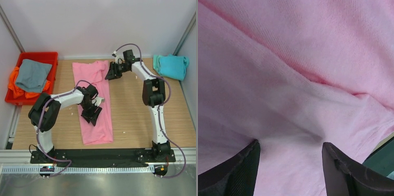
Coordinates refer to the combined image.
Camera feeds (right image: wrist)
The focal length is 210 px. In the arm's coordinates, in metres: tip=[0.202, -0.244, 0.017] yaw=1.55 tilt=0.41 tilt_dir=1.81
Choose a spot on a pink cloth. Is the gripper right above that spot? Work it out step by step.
Pink cloth: at (285, 70)
Where the gripper would land: (287, 136)
Gap right in the image ≈ 0.001 m
Gap up in the image ≈ 0.053 m
Image right, in the arm's axes = (cos(yaw), sin(yaw)) = (cos(1.55), sin(1.55)) = (0.021, 1.000)
Image up, in the arm's axes = (-sin(yaw), cos(yaw)) = (-1.000, 0.021)
Move = gap right × image right + gap up × image up = 0.001 × (0.021, 1.000) + 0.053 × (-1.000, 0.021) = (-0.053, 0.002) m
Goal = tip + move = (0.202, -0.244) + (-0.053, 0.002) = (0.149, -0.242) m
Length of the move = √((-0.053)² + 0.002²) = 0.053 m
Lined up (within 0.02 m)? 0.053 ≥ 0.02, so no
